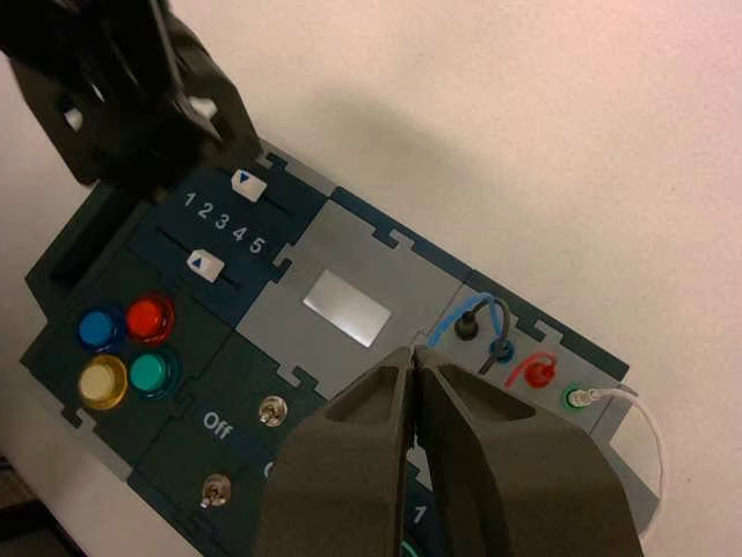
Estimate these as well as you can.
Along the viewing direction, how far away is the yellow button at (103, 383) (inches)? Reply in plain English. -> It's roughly 12 inches from the lens.
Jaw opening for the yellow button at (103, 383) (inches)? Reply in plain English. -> Approximately 1 inch.
